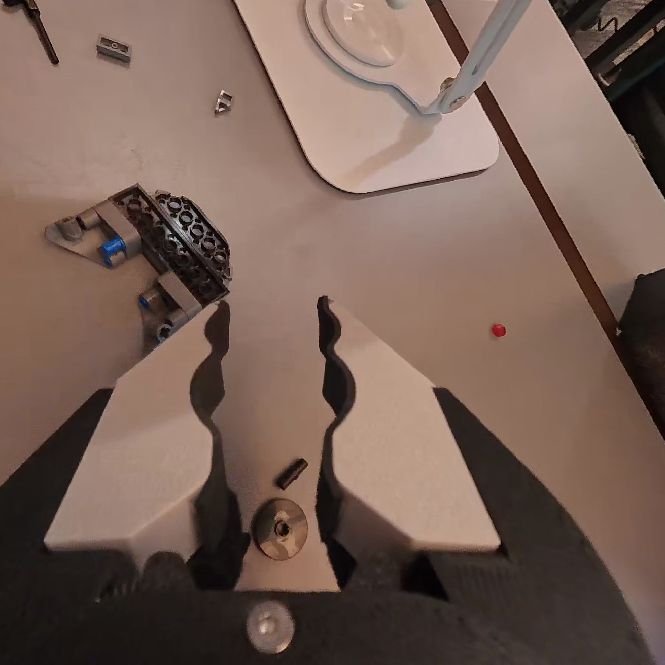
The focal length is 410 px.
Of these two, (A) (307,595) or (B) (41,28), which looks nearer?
(A) (307,595)

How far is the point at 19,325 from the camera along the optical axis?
14.6 cm

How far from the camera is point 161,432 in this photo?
0.08 m

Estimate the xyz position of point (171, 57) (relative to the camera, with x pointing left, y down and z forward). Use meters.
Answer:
(0.091, -0.151, 0.219)

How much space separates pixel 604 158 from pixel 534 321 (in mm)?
209

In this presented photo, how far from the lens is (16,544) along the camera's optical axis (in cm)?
5.4

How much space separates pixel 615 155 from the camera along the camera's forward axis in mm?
412

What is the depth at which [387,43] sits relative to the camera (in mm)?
289

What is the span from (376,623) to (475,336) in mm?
228

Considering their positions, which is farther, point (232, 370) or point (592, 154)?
point (592, 154)

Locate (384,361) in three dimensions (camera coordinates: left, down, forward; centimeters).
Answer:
(-1.2, 0.8, 10.4)

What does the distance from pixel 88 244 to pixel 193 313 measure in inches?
2.21

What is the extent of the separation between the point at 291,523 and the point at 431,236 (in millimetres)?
190

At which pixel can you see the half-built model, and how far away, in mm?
(171, 244), 176 mm

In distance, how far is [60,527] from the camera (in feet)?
0.19

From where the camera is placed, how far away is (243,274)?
7.91 inches

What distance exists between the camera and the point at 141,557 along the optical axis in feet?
0.19

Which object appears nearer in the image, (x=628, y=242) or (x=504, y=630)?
(x=504, y=630)
